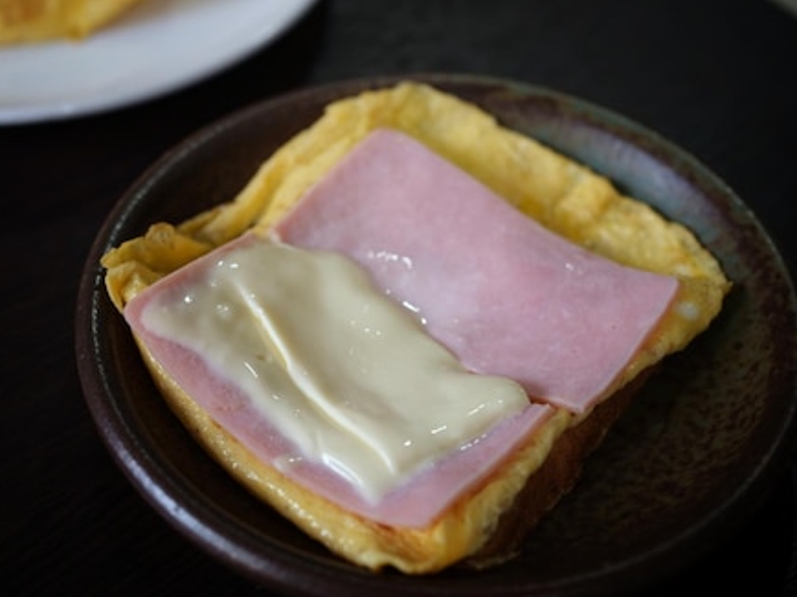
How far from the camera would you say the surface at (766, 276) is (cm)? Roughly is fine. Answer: 45 centimeters
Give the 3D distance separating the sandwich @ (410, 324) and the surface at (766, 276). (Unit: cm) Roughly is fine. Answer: 9 centimeters
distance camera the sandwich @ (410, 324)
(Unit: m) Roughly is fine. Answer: 0.44 meters
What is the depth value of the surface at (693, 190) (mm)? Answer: 478 millimeters
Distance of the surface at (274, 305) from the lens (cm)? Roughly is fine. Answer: 44 centimeters
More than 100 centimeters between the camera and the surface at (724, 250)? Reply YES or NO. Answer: NO
